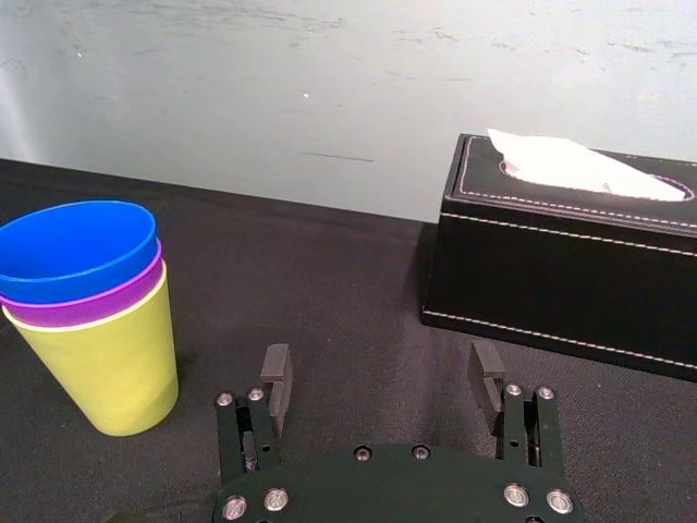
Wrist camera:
The scene depth at the spot at (378, 92) is 607 mm.
The z-distance from the camera to the spot at (499, 197) is 240 mm.
Of the spot at (432, 397) and the spot at (505, 98), the shallower in depth is the spot at (432, 397).
